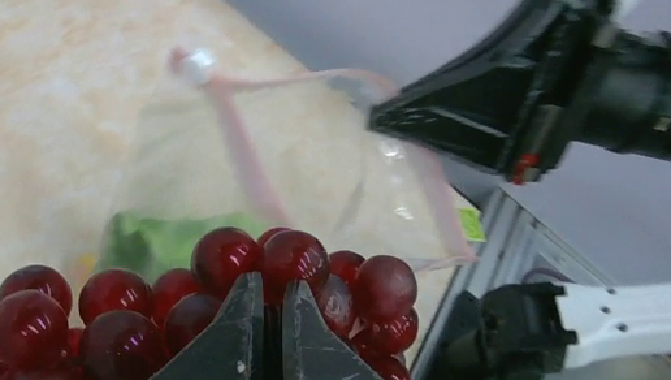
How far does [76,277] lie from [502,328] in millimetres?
390

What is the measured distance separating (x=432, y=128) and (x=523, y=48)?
0.211ft

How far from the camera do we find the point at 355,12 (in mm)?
799

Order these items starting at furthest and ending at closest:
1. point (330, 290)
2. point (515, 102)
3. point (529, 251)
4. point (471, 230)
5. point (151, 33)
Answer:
point (529, 251), point (471, 230), point (151, 33), point (515, 102), point (330, 290)

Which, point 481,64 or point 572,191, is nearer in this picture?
point 481,64

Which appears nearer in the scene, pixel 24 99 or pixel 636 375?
pixel 24 99

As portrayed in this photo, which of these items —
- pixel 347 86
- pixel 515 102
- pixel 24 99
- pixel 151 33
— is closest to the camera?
pixel 515 102

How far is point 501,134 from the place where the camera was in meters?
0.325

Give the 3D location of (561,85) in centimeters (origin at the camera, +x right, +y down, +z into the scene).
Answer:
(11.4, -5.3, 30.3)

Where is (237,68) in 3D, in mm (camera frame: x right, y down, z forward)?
(-129, -157, 729)

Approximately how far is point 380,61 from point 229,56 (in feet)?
0.726

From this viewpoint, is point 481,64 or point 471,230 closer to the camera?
point 481,64

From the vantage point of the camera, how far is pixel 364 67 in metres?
0.840

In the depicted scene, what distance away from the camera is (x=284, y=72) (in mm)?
768

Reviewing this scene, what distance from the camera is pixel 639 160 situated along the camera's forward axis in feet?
2.490

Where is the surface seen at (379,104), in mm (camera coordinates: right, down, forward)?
(25, -50, 341)

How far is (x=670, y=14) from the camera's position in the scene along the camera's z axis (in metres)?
0.654

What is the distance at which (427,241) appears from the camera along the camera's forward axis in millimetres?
363

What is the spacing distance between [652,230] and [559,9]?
624mm

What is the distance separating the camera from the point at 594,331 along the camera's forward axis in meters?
0.505

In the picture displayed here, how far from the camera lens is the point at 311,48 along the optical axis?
2.807 feet

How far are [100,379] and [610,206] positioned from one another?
80.3 centimetres

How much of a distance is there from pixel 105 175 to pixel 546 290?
438 millimetres
